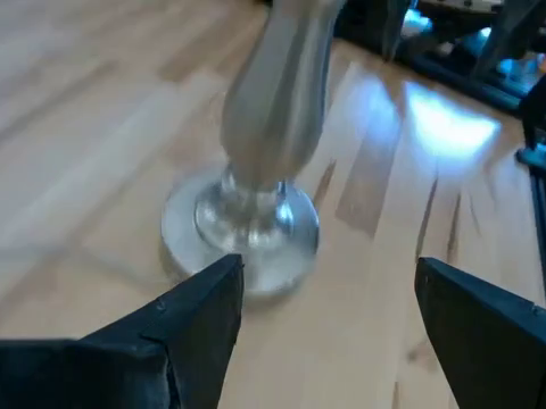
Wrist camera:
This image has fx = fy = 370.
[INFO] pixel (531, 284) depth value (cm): 40
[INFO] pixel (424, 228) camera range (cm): 41
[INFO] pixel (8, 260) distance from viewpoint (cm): 28
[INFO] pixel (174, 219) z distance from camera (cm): 32
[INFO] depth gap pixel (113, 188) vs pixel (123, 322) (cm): 27
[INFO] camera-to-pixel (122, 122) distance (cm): 39
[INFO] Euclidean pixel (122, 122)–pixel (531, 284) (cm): 48
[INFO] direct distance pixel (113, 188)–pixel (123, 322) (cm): 30
